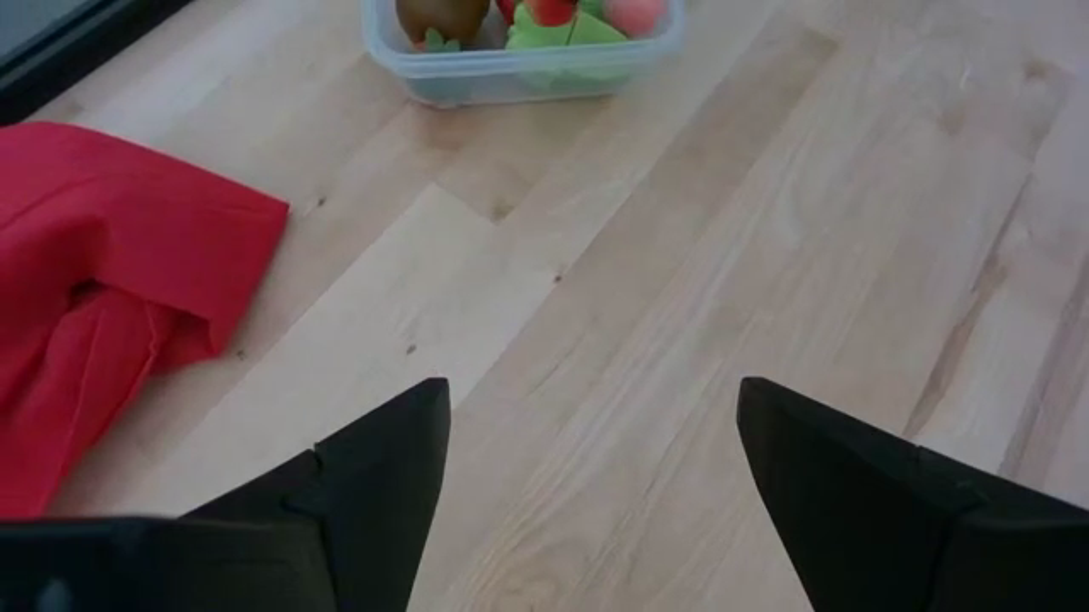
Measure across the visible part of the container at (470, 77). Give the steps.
True size: about 15.4 cm
Opposite edges: (371, 54), (664, 54)
Size in pixels = 664 - 371 = 293 px
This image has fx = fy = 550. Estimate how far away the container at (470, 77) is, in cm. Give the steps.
Distance = focal length * true size / size in pixels = 550 * 15.4 / 293 = 28.9 cm
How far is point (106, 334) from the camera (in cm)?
23.8
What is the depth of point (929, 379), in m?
0.29
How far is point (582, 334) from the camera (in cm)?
28.6
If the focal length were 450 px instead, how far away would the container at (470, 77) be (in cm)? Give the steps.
Distance = focal length * true size / size in pixels = 450 * 15.4 / 293 = 23.7 cm
